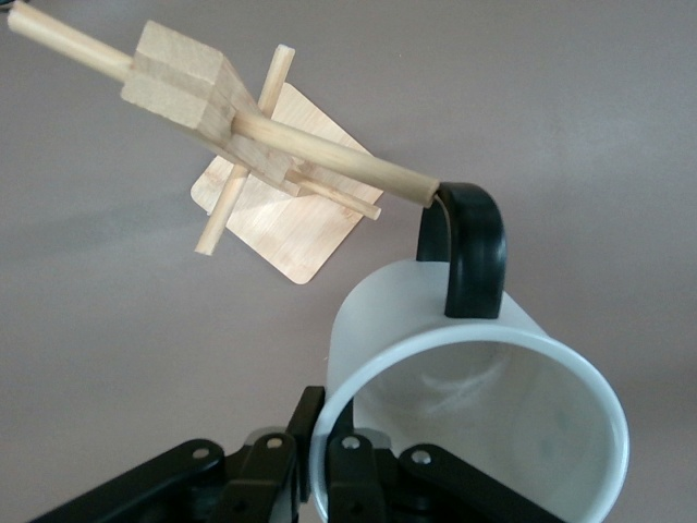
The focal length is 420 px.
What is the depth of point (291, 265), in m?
0.464
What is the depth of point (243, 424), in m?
0.490
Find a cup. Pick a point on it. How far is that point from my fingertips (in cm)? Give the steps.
Where the fingertips would meet: at (325, 425), depth: about 16.4 cm
Cup: at (487, 389), depth: about 19.5 cm
Ahead = object depth - fingertip depth = 19.5 - 16.4 = 3.1 cm
Right of the fingertips: about 7.3 cm
Down from the fingertips: about -0.5 cm
Distance = sqrt(ahead^2 + right^2 + down^2) = sqrt(3.1^2 + 7.3^2 + (-0.5)^2) = 7.9 cm
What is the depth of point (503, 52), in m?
0.462
